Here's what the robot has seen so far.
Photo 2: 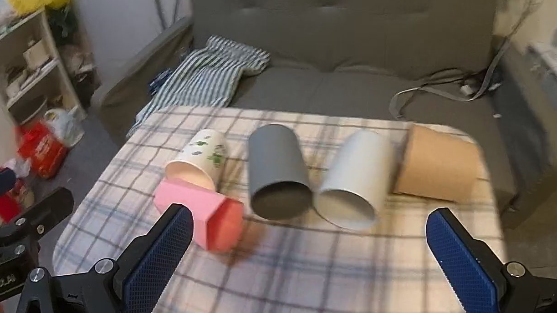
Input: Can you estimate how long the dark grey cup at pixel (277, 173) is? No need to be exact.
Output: ~0.12 m.
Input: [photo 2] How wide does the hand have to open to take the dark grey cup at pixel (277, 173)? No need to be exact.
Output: ~0.07 m.
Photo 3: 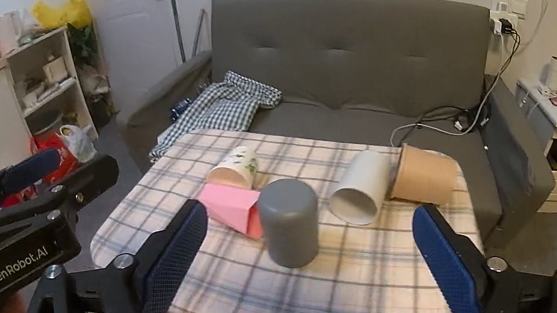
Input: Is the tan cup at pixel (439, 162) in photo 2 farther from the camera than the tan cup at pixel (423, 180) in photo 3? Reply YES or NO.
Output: NO.
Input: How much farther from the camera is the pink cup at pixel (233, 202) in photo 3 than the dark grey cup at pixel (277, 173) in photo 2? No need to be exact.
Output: 0.07 m.
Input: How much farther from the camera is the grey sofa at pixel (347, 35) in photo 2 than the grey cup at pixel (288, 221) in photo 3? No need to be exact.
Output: 0.63 m.
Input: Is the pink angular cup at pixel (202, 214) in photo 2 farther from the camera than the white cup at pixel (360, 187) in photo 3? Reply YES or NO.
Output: NO.
